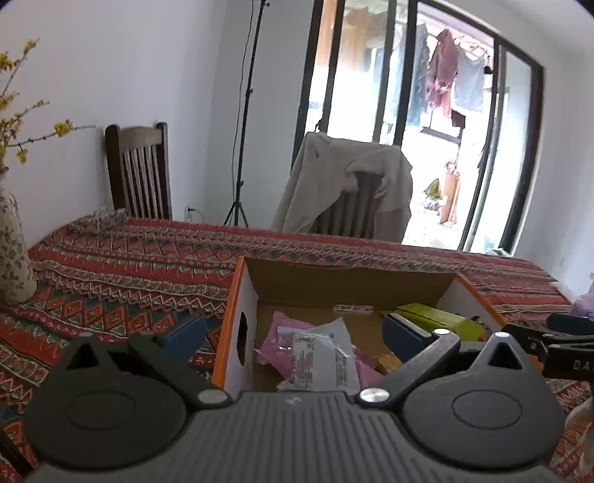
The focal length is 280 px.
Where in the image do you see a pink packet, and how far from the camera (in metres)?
(273, 340), 0.264 metres

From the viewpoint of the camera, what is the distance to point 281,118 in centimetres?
168.2

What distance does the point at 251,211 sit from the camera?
6.003 feet

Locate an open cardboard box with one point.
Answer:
[248, 297]

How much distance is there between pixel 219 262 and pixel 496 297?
0.548 metres

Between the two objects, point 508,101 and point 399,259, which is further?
point 508,101

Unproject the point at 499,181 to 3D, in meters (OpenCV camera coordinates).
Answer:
(1.953, -0.631, 2.070)

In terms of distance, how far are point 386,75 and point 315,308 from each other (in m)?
1.979

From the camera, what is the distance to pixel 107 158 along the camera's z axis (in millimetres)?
605

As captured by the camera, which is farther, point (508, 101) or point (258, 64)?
point (508, 101)

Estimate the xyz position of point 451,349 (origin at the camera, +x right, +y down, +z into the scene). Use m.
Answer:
(0.052, 0.034, 0.078)

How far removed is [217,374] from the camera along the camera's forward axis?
173 millimetres

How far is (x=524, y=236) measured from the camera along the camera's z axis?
206.9 centimetres

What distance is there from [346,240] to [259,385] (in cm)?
42.9

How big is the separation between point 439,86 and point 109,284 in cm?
301.0

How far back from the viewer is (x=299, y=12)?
1.378 metres

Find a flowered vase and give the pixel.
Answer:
(11,253)

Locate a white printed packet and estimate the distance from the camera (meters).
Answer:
(323,357), 0.208 meters

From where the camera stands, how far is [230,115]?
1.597 meters

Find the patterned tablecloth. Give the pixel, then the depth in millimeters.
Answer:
(130, 268), 396 millimeters

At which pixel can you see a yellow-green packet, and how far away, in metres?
(438,316), 0.298 metres

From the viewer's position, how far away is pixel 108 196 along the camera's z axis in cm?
67.5

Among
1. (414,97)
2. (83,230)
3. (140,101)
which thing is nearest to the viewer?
(83,230)
